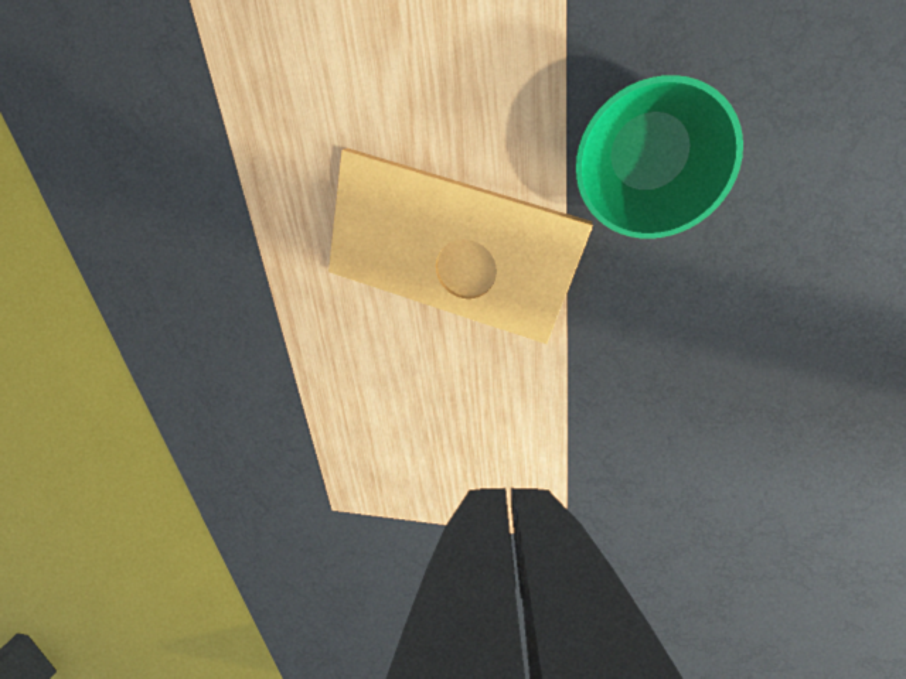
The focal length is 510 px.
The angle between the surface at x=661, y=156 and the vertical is 90 deg.
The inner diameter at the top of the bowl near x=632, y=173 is 7.8 centimetres.
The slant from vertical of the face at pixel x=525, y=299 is 90 deg.
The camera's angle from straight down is 31 deg.
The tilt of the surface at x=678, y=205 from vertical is 23 deg.
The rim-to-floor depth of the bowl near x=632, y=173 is 4.2 centimetres.
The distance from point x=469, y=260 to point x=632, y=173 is 12.3 centimetres.
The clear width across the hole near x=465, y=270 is 4.6 centimetres.
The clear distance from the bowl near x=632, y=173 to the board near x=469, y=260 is 1.9 centimetres.
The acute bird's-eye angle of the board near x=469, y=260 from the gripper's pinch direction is 15 deg.
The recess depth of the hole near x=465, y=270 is 0.5 centimetres.
